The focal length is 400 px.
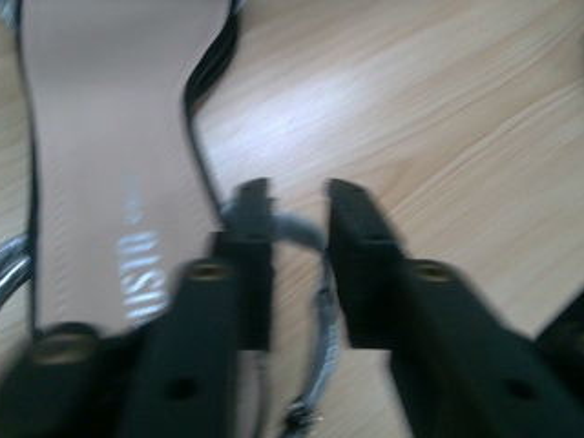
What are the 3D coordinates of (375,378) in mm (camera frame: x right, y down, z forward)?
(33, 64, 159)

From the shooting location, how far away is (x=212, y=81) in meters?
0.170

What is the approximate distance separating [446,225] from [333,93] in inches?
3.22

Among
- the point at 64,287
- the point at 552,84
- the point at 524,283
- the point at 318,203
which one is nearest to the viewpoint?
the point at 64,287

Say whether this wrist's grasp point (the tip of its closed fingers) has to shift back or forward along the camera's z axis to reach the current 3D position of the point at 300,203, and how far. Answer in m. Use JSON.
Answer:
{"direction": "forward", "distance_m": 0.057}

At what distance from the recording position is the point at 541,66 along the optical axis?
23.9cm

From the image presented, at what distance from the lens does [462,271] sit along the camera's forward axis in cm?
18.6

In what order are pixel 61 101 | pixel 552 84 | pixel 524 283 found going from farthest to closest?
pixel 552 84 → pixel 524 283 → pixel 61 101

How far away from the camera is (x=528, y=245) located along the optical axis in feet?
0.661

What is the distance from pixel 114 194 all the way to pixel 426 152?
0.470ft

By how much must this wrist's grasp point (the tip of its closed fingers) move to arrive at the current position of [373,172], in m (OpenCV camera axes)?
(0.032, -0.023, 0.072)

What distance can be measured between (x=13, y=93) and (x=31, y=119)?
22 mm

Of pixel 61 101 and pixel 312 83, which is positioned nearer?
pixel 61 101

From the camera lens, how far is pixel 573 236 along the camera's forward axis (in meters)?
0.212

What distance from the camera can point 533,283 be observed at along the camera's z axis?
19.7cm

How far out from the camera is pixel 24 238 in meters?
0.129

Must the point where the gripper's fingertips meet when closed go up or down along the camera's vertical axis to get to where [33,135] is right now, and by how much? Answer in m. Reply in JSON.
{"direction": "up", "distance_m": 0.031}

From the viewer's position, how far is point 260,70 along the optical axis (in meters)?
0.180

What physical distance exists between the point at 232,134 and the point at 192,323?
0.386ft

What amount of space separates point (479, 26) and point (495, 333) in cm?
22.7

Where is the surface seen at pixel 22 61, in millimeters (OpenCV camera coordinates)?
(-99, -58, 140)

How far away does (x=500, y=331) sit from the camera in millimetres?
62

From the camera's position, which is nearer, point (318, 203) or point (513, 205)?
point (318, 203)

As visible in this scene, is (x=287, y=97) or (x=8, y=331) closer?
(x=8, y=331)

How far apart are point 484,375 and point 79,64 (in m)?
0.161

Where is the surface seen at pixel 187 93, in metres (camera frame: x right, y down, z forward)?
(-0.042, -0.050, 0.157)

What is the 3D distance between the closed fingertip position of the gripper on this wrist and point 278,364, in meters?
0.067
